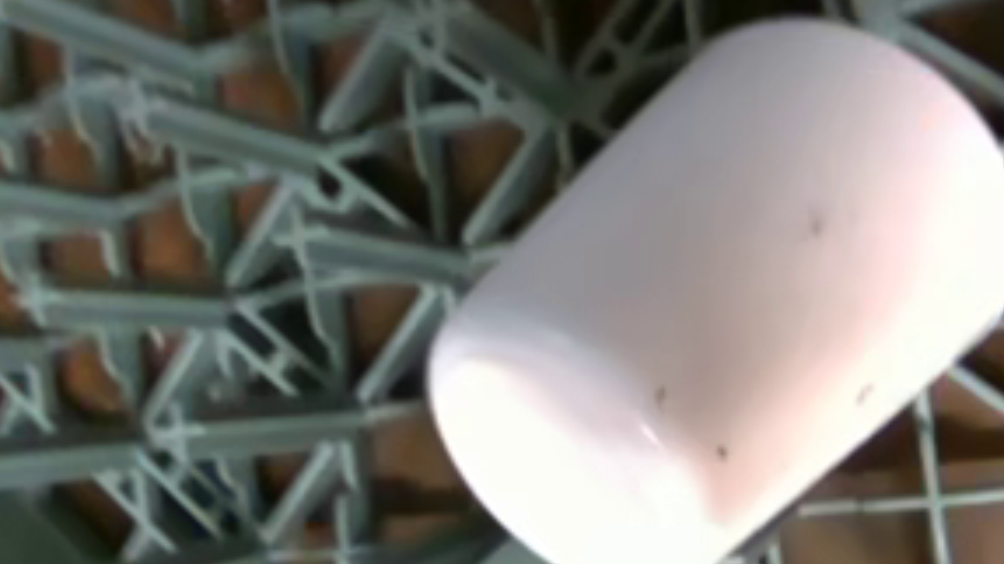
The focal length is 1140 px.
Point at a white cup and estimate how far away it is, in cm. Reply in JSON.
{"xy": [760, 271], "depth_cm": 17.2}
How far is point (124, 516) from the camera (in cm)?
36.7
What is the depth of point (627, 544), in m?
0.182
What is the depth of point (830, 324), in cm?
17.4
